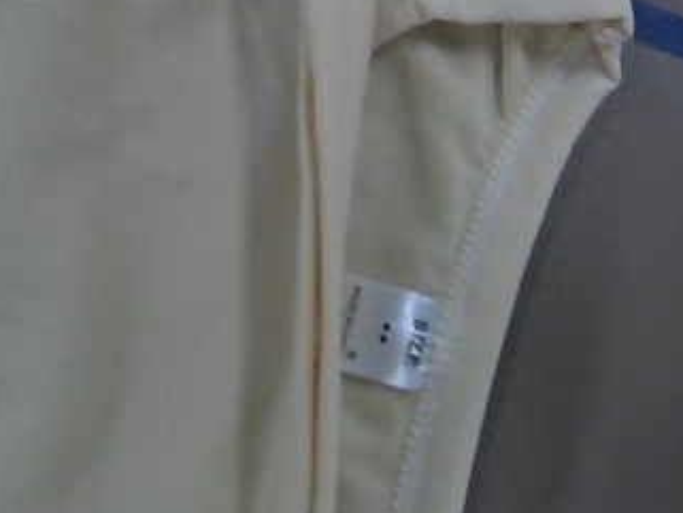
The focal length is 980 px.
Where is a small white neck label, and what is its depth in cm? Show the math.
Location: (392, 322)
Edge pixels: (371, 379), (396, 287)
Apparent size = sqrt((396 - 371)**2 + (379 - 287)**2) = 95 px
Real size ~ 2.1 cm
Depth = focal length * real size / apparent size = 980 * 2.1 / 95 = 21.7 cm
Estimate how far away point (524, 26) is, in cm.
23.0
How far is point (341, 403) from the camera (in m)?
0.210
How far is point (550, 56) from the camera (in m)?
0.231
